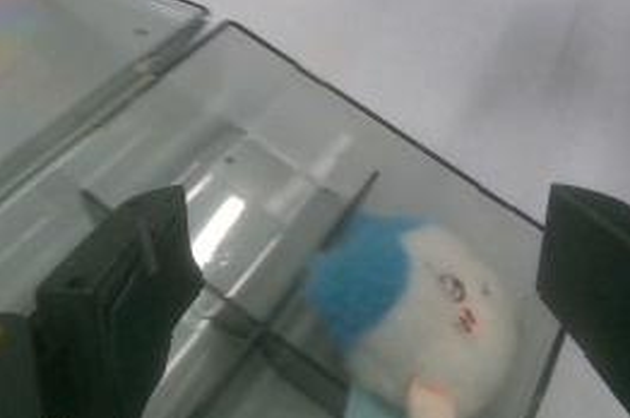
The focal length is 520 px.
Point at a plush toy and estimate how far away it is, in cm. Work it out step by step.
Pixel: (405, 294)
Endpoints: (340, 343), (513, 343)
Apparent size = 513 - 340 = 173 px
Real size ≈ 4.1 cm
Distance = focal length * real size / apparent size = 520 * 4.1 / 173 = 12.3 cm
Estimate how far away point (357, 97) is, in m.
0.21
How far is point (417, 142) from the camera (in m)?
0.20
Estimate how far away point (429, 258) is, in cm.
12.8
